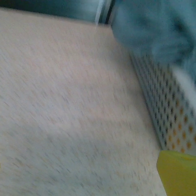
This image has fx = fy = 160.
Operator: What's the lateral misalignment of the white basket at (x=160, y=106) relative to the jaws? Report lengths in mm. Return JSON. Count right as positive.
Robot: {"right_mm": 112}
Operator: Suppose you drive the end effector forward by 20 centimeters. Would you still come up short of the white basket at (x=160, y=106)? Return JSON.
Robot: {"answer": false}
